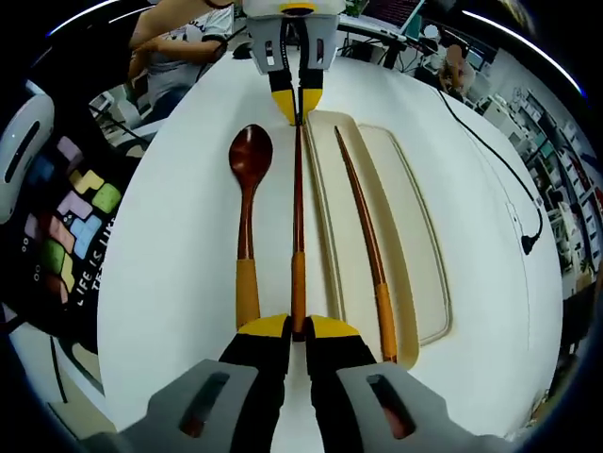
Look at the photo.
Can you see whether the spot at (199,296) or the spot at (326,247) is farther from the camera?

I think the spot at (326,247).

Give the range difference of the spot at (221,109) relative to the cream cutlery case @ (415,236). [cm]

The spot at (221,109) is 5.6 cm farther back.

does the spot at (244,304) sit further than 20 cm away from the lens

no

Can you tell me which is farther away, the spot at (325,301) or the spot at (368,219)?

The spot at (368,219) lies farther out.

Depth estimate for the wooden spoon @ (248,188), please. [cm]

Looks like 15.5 cm.

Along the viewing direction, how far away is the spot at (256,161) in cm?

The camera is 16.2 cm from the spot at (256,161).

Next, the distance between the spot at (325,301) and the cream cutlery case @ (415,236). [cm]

Estimated: 10.1 cm.

